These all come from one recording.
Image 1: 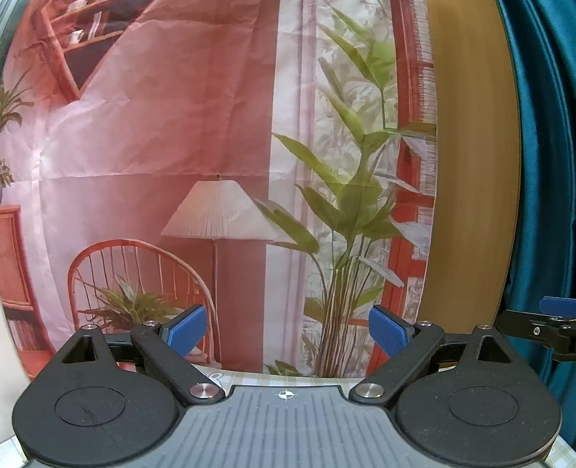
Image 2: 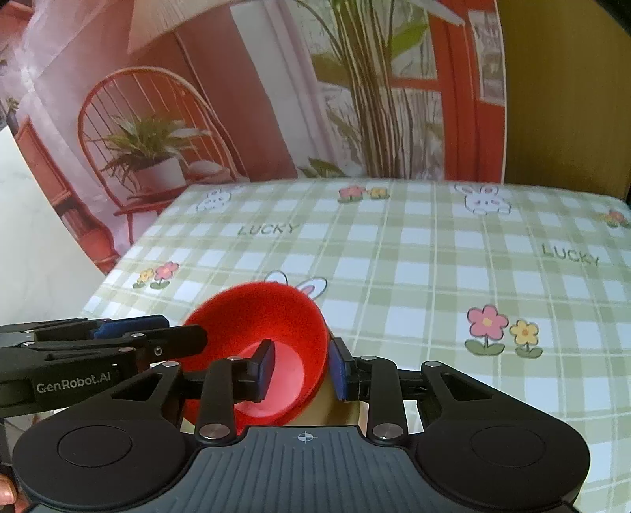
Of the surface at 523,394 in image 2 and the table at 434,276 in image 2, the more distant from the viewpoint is the table at 434,276 in image 2.
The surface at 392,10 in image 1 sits 0.531 metres from the camera.
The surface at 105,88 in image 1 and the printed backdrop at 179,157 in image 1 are 0.348 metres apart.
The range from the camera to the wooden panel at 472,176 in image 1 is 0.650 metres.
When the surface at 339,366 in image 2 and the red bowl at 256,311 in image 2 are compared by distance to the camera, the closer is the surface at 339,366 in image 2.
